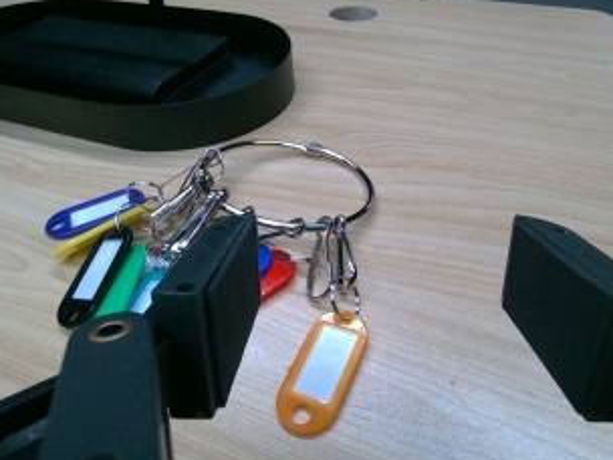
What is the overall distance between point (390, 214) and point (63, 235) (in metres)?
0.158

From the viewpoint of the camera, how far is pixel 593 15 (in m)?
0.410

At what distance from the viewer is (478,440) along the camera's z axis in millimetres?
135

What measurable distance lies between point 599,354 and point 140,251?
170 mm

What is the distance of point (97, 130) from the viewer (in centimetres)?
27.6

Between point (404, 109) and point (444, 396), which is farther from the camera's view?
point (404, 109)

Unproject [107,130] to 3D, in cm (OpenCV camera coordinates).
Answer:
(-11.8, -6.0, 27.2)

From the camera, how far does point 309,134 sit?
27.8cm

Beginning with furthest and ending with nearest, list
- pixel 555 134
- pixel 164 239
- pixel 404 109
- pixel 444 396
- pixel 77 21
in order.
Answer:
pixel 77 21 → pixel 404 109 → pixel 555 134 → pixel 164 239 → pixel 444 396

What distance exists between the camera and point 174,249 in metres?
0.191

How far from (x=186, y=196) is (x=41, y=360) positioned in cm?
8.6

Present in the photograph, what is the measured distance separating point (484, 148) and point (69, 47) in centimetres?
31.3

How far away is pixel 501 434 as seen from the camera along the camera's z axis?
0.444ft

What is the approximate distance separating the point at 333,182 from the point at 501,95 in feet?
0.505

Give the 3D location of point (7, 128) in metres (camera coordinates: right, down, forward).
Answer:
(-0.197, -0.067, 0.307)

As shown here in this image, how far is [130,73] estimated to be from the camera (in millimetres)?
306

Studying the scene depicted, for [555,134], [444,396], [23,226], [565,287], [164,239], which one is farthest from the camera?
[555,134]

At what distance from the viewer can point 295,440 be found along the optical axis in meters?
0.141

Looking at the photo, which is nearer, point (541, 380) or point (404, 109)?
point (541, 380)

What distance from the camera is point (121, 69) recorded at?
31.2 cm

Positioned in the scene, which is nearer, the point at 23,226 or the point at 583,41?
the point at 23,226

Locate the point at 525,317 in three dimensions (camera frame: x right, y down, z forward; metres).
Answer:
(0.046, 0.019, 0.089)

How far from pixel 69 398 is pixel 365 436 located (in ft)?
0.350
